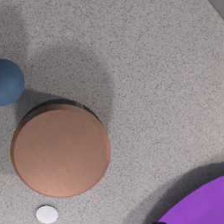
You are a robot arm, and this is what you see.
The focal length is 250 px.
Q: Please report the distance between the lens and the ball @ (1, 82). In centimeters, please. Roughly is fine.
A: 17
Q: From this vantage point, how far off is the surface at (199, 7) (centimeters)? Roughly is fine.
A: 23
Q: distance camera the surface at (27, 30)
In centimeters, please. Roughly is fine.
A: 20
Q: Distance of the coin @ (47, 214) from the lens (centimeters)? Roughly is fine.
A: 24
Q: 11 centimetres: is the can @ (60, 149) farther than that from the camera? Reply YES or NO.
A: YES.
